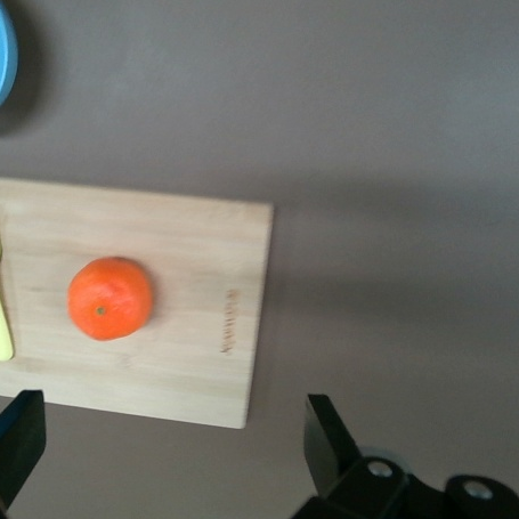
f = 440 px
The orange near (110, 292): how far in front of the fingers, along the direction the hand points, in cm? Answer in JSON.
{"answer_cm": 21.7}
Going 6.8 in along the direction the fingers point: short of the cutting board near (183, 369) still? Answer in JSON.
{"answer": true}
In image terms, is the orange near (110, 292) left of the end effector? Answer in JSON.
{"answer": true}
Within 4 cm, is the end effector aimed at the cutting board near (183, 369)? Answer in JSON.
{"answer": false}
